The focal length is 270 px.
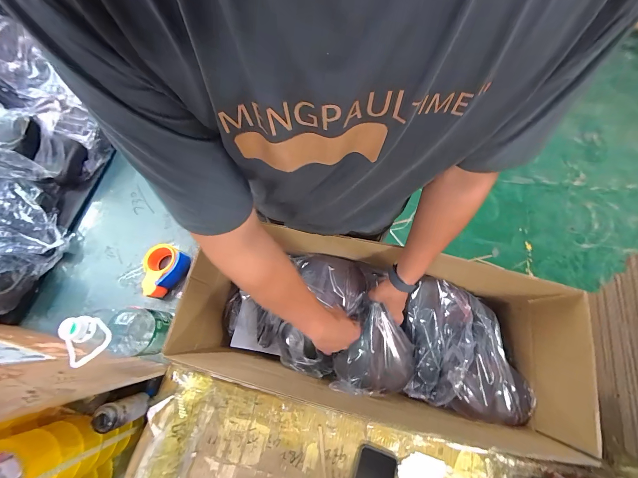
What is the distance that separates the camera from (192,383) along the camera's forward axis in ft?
2.004

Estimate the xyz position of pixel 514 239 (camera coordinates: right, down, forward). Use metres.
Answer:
(1.093, 0.004, 1.518)

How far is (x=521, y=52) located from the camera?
0.190 metres

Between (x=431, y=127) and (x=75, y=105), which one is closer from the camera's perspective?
(x=431, y=127)

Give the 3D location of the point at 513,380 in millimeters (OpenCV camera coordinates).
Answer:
(438, 320, 611)

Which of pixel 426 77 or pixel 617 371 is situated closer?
pixel 426 77

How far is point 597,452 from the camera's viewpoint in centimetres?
45.9

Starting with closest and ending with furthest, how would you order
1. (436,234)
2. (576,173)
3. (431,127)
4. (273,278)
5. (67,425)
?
1. (431,127)
2. (273,278)
3. (436,234)
4. (67,425)
5. (576,173)

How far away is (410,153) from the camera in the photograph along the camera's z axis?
0.901 ft

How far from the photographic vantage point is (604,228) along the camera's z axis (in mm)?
1580

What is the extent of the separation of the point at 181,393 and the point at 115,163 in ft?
2.462

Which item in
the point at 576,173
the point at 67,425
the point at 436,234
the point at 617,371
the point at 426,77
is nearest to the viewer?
the point at 426,77

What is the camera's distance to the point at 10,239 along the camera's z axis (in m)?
0.732

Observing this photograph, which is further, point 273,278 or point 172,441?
point 172,441

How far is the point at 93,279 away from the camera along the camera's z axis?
2.566 ft

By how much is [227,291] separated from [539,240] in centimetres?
168.9

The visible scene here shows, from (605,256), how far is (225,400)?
203.9 cm

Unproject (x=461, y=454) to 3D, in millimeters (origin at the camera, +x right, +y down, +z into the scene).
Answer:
(299, 451, 567)

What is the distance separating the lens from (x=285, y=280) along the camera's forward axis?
1.312 feet

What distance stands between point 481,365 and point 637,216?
1784 millimetres

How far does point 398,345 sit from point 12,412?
0.636 m

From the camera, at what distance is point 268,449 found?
579 millimetres

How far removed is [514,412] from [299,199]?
2.177 ft
